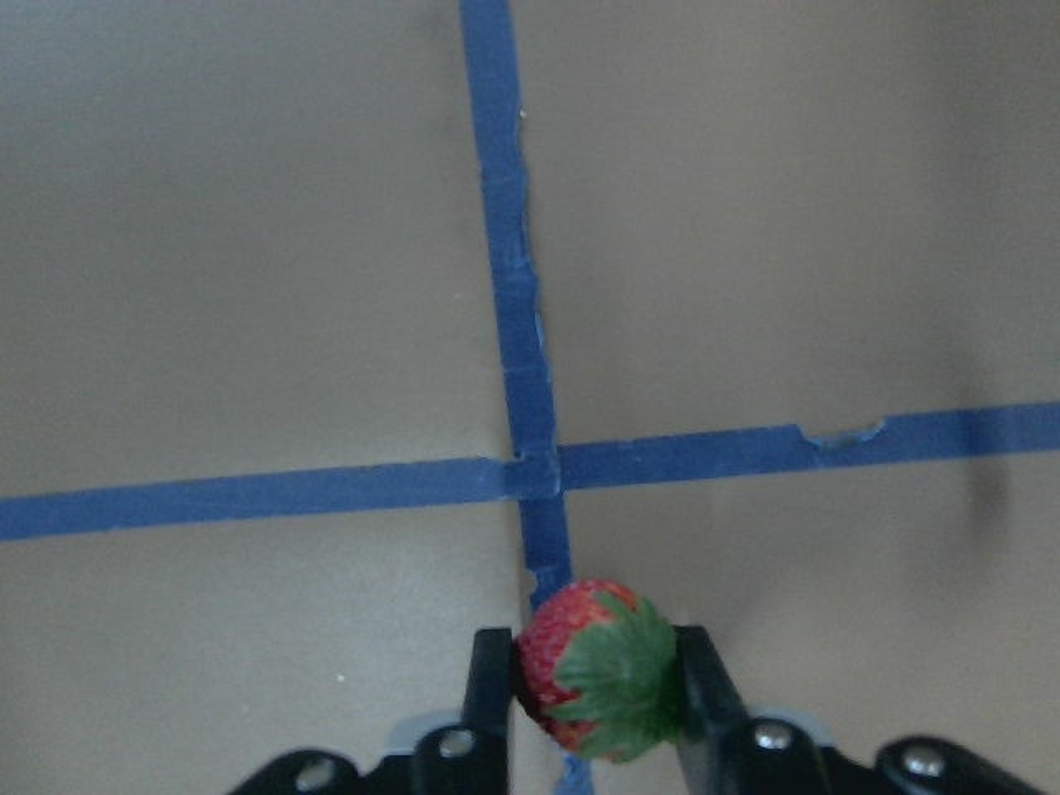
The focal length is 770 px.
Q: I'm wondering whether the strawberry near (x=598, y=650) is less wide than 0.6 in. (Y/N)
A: N.
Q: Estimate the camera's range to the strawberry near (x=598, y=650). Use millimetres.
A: 134 mm.
